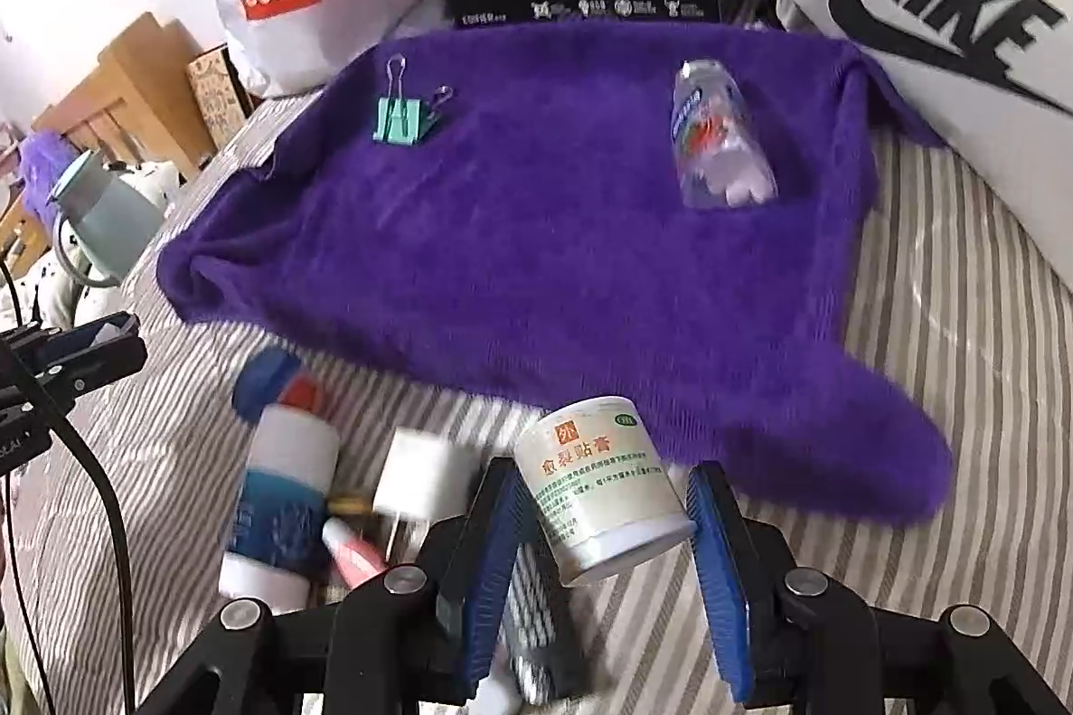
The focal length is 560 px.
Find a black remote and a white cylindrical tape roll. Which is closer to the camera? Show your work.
Black remote: pixel (541, 615), depth ≈ 15.0 cm
White cylindrical tape roll: pixel (605, 488), depth ≈ 10.4 cm
Depths: 10.4 < 15.0
Answer: white cylindrical tape roll
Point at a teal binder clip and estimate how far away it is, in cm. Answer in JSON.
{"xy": [406, 117], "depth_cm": 30.0}
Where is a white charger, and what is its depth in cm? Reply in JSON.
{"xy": [419, 479], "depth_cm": 16.7}
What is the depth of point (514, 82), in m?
0.311
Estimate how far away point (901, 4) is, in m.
0.182
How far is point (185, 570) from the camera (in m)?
0.188
